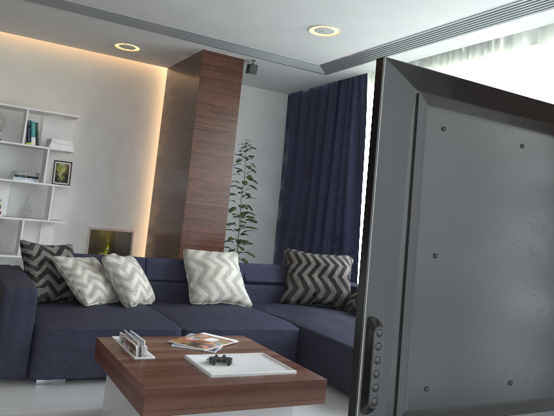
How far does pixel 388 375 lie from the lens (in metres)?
0.94

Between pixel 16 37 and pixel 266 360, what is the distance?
15.2 feet

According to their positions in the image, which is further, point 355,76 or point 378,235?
point 355,76

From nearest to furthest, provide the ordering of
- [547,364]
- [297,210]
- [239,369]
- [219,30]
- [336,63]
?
1. [547,364]
2. [239,369]
3. [219,30]
4. [336,63]
5. [297,210]

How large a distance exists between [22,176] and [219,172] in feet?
6.32

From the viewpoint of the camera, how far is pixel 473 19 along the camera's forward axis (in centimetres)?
401

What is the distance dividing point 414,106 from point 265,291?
3.89 metres

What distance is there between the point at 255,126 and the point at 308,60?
5.29 feet

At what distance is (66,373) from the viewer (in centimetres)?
312

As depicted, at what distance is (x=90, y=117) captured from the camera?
19.9 ft

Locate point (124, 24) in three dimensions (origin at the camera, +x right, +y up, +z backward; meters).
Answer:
(-1.35, 1.61, -4.87)

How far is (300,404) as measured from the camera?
246 cm

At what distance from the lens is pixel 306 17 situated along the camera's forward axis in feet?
14.1

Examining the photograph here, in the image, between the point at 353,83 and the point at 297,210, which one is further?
the point at 297,210

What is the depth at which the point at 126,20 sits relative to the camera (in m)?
4.76

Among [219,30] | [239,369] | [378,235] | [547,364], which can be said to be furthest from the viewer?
[219,30]

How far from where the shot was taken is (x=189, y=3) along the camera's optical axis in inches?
166

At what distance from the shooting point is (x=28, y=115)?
5.75 m

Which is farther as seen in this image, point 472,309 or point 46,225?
point 46,225

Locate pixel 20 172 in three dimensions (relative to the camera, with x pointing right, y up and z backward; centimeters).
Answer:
(-251, 35, -550)

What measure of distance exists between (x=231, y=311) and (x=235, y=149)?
3.12 m

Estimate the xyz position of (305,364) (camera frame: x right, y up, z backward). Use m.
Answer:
(0.18, -1.01, -3.83)

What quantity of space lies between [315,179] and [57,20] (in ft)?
10.3
